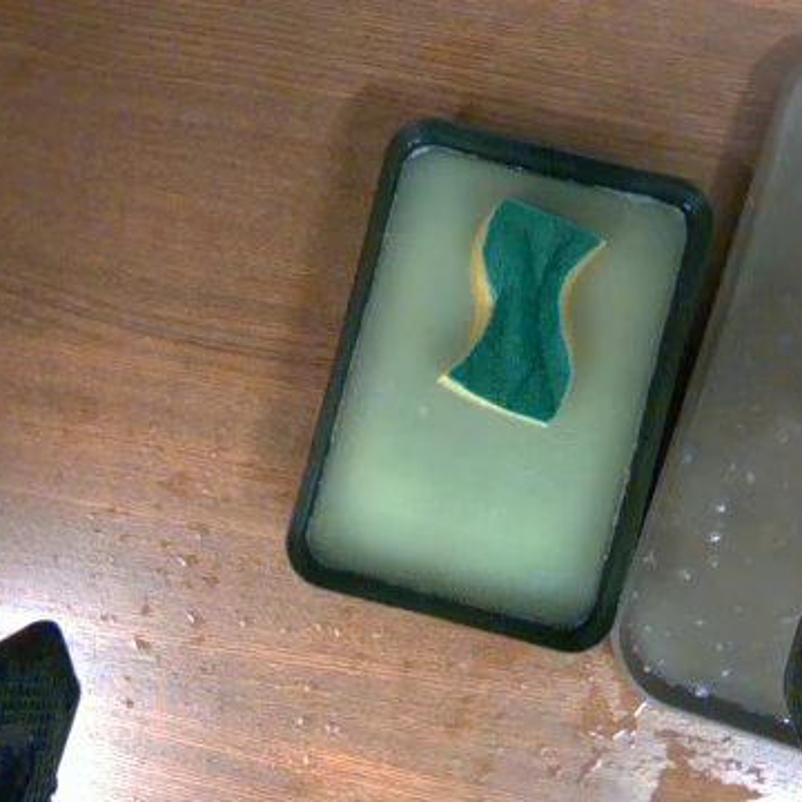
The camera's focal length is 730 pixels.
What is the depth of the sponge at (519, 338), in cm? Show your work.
Physical span ≈ 11.6 cm
Endpoints: (501, 407), (552, 214)
Span in pixels = √((552 - 501)² + (407 - 214)²) = 200 px
Depth = focal length · physical span / span in pixels = 730 · 11.6 / 200 = 42.3 cm
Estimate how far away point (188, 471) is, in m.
0.44
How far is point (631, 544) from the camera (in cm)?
42.7
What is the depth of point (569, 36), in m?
0.45
